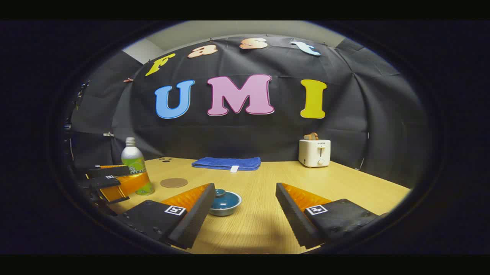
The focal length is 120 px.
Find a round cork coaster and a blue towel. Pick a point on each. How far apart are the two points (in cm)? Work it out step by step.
Round cork coaster: at (176, 182), depth ≈ 35.1 cm
Blue towel: at (249, 164), depth ≈ 61.7 cm
Difference in the image plane ≈ 26.1 cm
Depth difference = 61.7 − 35.1 = 26.6 cm
Straight-line distance = √(difference in the image plane² + depth difference²) = √(26.1² + 26.6²) = 37.3 cm
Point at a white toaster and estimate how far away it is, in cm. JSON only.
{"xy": [314, 156], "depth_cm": 52.3}
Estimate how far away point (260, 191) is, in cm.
32.8
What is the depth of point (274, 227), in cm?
15.9
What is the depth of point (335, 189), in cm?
26.6
